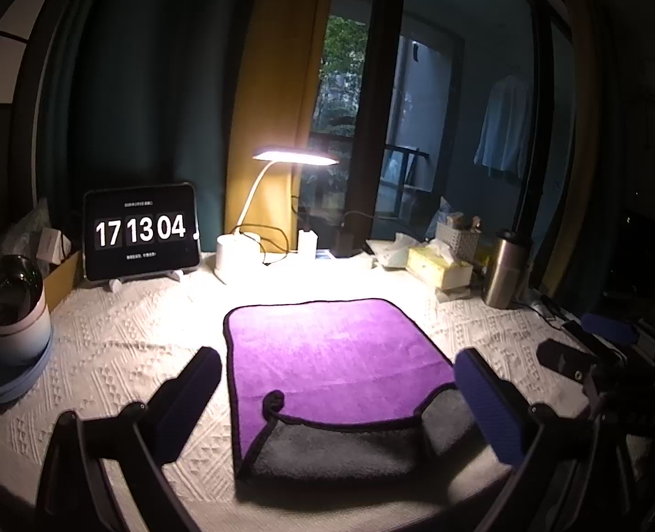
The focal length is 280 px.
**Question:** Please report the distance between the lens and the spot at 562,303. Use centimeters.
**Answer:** 92 cm

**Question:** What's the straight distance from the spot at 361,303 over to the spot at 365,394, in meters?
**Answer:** 0.22 m

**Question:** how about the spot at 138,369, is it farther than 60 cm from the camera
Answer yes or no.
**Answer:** no

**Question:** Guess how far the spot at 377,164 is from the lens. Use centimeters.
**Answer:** 75 cm

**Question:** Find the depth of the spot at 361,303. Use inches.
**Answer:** 20 in

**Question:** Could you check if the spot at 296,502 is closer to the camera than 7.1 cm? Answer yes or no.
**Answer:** no

